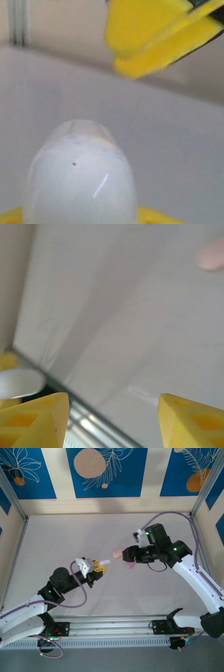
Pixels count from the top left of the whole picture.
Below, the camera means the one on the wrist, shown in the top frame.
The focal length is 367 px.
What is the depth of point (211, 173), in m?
0.494
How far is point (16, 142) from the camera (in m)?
0.543
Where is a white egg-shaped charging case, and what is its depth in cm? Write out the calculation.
Position in the image: (79, 209)
Edge pixels: (23, 217), (137, 217)
Span in the image = 137 - 23 = 114 px
True span ≈ 2.0 cm
Depth = focal length × true span / span in the image = 367 × 2.0 / 114 = 6.4 cm
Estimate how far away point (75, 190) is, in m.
0.061
